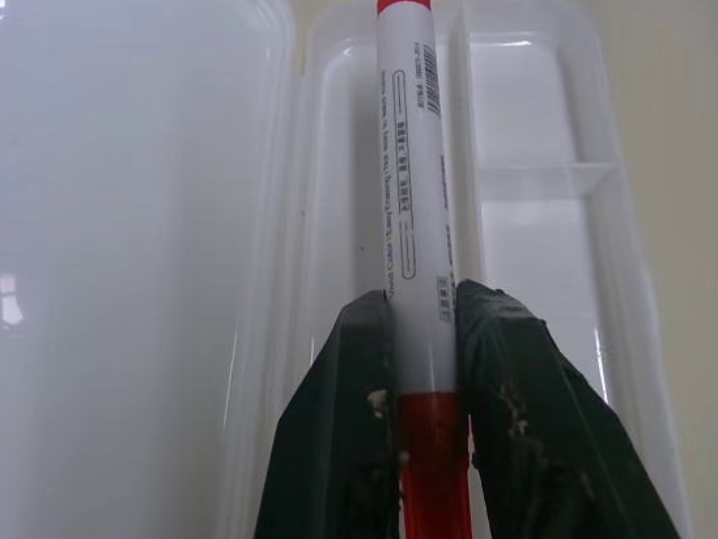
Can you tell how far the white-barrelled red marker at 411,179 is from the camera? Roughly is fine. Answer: 10 cm.
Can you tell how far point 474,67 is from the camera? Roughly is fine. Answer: 16 cm.
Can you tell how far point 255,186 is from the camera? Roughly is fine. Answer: 13 cm.
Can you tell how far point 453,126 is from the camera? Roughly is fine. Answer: 15 cm.
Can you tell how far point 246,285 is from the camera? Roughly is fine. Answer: 12 cm.
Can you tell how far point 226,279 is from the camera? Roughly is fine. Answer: 12 cm.
